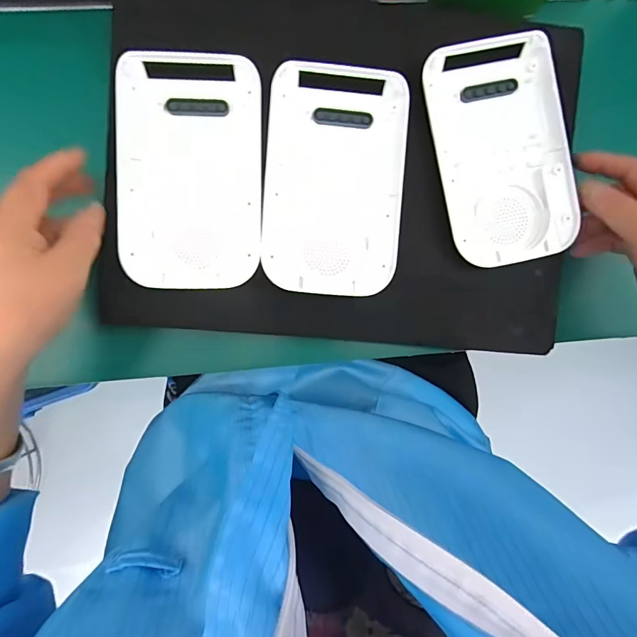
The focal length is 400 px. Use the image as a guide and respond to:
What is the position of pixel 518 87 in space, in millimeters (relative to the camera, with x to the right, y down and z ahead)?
(151, -174, 299)

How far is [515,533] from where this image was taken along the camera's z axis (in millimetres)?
205

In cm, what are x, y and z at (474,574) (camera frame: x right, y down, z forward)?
(5.7, 9.3, 14.4)

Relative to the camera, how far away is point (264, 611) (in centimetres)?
14.5

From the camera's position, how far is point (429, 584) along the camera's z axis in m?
0.14

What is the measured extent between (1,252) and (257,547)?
0.20m

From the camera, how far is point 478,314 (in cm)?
31.3

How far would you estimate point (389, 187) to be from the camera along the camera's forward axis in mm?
285

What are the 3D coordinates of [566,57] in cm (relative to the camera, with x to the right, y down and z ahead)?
(19.9, -20.8, 31.7)

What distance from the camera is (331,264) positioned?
0.29m

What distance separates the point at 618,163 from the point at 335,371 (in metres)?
0.29

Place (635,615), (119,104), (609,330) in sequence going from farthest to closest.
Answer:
1. (609,330)
2. (119,104)
3. (635,615)

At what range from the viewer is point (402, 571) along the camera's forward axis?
0.15 m

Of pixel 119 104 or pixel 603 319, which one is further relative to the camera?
pixel 603 319

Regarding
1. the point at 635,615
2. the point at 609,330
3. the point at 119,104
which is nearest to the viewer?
the point at 635,615

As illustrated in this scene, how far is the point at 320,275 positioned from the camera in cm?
28.5

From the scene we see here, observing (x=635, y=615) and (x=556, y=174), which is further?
(x=556, y=174)

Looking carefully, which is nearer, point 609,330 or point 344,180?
point 344,180

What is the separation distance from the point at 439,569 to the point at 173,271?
0.759 ft

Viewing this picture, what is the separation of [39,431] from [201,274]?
3.320 ft

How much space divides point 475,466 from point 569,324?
24.6 cm

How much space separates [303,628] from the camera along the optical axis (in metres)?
0.15

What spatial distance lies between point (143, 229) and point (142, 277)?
34 millimetres
